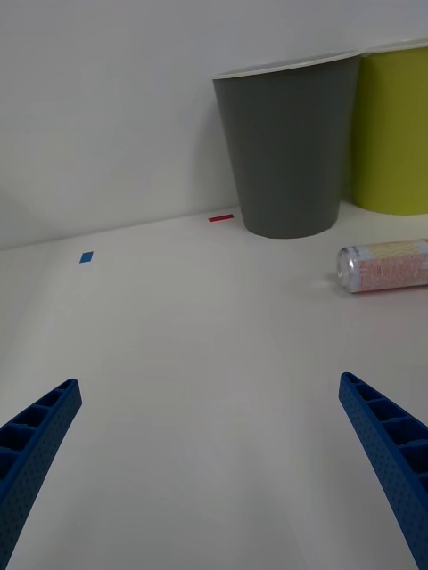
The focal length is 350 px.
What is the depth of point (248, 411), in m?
0.29
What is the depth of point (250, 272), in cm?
47.6
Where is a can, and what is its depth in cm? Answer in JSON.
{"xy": [386, 267], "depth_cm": 37.5}
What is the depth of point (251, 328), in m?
0.38
